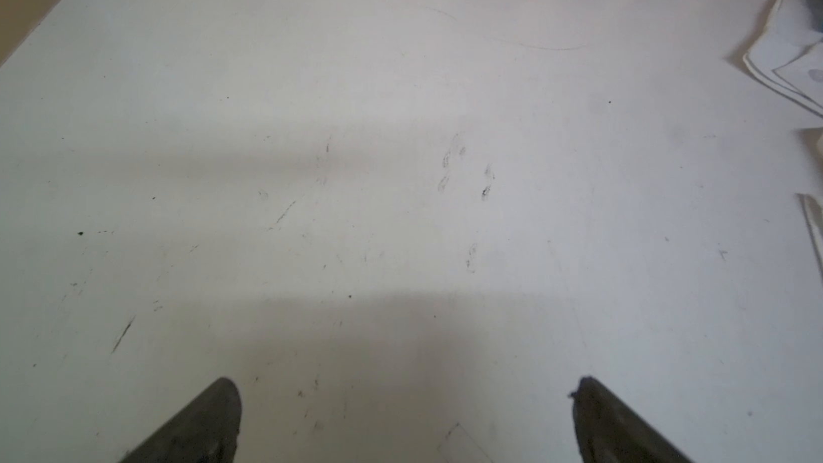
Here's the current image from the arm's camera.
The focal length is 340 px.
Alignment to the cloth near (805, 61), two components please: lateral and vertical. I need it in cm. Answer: 31.3 cm to the right, 6.4 cm up
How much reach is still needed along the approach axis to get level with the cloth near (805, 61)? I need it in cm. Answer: 21.5 cm
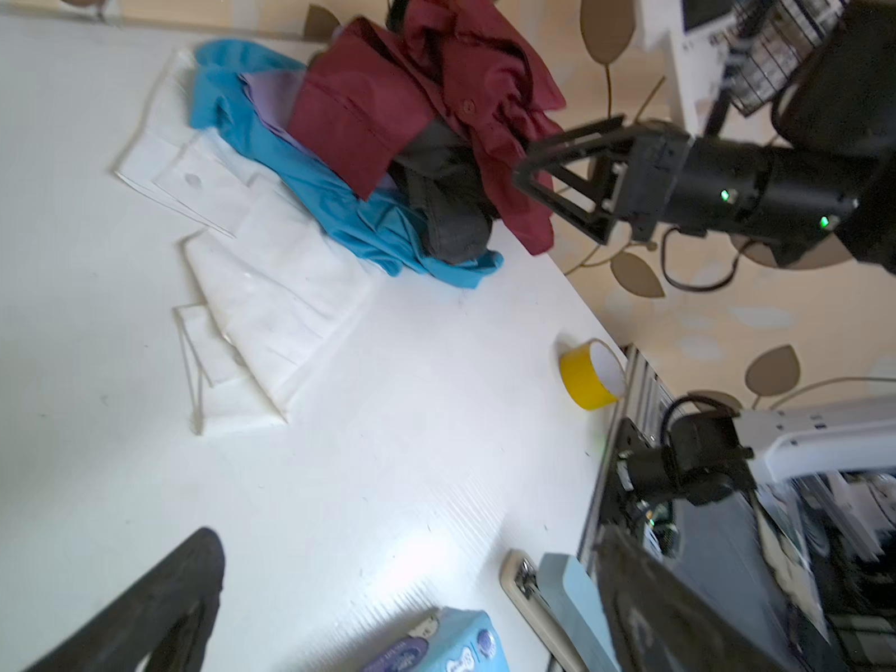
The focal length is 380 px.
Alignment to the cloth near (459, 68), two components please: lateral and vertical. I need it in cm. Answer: 5.1 cm to the right, 14.0 cm up
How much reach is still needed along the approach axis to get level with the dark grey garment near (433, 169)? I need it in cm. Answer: 40.0 cm
